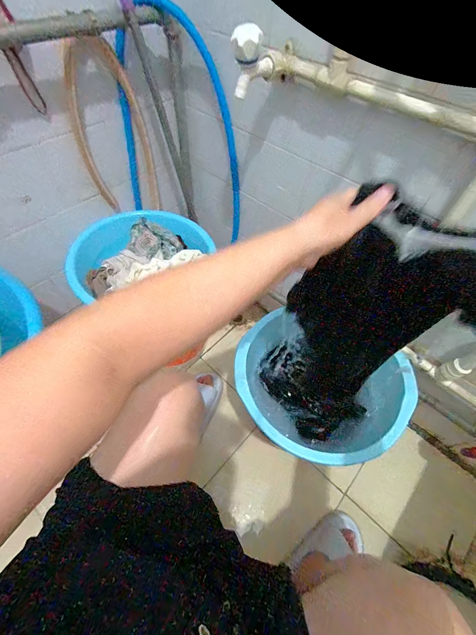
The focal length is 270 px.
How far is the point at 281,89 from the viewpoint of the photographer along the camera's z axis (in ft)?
1.719

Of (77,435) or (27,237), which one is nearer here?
(77,435)

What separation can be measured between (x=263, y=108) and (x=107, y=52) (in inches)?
12.97

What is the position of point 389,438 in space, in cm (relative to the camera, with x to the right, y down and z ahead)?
(28.0, 22.4, 50.6)

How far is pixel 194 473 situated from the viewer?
0.803m

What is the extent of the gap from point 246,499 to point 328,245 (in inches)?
30.13

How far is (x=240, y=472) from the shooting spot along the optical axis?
2.655 ft

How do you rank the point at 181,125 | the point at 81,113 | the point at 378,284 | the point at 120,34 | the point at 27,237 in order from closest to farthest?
the point at 378,284, the point at 120,34, the point at 81,113, the point at 27,237, the point at 181,125

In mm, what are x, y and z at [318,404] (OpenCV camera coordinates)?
(179, 194, 612)

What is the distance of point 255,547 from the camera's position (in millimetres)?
704

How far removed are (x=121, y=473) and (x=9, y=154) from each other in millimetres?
643

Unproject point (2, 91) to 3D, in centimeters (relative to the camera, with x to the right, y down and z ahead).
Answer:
(-41.1, -39.2, 47.7)

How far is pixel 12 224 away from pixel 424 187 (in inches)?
33.60

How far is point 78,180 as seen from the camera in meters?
0.686

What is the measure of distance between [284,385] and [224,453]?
1.172 feet

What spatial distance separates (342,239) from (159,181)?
0.712 meters

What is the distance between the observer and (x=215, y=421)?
872 mm

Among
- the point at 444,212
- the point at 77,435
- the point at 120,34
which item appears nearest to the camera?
the point at 77,435

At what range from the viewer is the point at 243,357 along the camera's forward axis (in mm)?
592

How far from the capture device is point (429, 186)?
1.505ft

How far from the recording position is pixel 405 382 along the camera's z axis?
1.815 feet

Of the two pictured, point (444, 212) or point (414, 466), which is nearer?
point (444, 212)

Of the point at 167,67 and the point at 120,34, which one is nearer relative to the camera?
the point at 120,34
